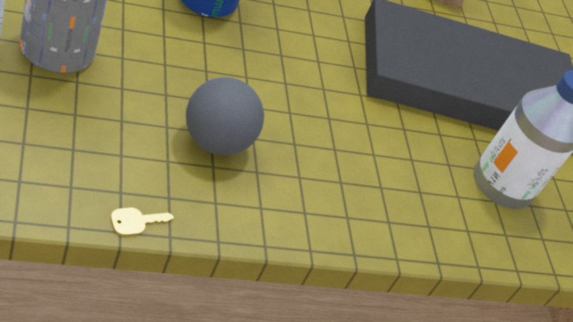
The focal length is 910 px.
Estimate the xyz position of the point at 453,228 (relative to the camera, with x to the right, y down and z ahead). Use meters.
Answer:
(0.150, 0.061, 0.821)

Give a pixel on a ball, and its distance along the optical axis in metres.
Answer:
[224, 115], 0.742 metres

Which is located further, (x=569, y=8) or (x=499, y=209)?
(x=569, y=8)

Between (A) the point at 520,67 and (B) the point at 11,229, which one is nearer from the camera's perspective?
(B) the point at 11,229

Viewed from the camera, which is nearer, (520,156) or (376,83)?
(520,156)

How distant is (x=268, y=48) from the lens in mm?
904

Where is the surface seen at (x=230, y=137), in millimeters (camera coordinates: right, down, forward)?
(-46, -19, 749)

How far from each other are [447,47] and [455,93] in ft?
0.23

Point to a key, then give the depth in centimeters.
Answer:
[135,221], 71.2 centimeters

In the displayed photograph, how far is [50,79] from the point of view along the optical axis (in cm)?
78.6

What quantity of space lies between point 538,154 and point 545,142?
0.052 feet

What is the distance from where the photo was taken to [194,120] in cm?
75.3

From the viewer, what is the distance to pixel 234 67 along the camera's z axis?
870 millimetres

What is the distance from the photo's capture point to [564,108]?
78.7 cm

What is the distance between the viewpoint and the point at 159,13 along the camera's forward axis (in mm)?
887

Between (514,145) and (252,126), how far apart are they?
0.792 feet

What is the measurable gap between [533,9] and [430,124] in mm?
297

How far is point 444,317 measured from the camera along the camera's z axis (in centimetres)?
162.4

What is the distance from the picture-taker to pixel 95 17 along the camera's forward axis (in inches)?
29.93
